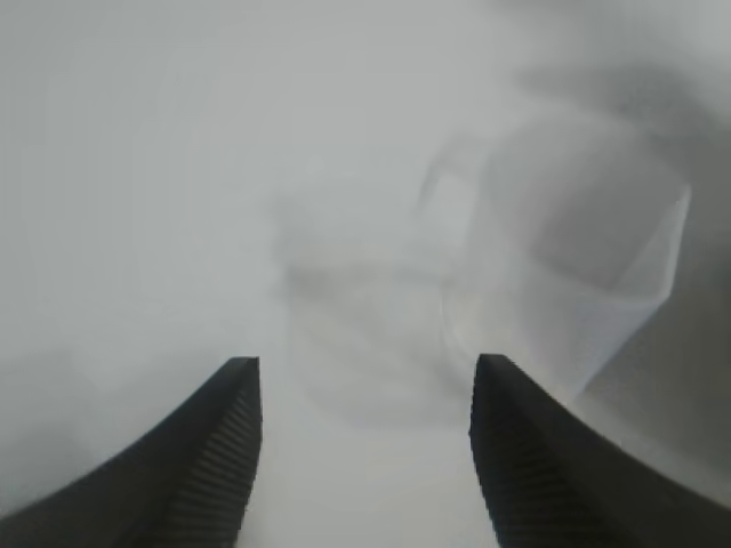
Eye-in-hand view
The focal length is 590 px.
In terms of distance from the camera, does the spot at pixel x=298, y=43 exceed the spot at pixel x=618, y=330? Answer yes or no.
yes
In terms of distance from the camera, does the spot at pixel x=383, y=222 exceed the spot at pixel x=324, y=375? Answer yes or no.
yes
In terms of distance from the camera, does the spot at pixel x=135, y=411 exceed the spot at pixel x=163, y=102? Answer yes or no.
no
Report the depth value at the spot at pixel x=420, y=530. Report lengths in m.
0.190 m
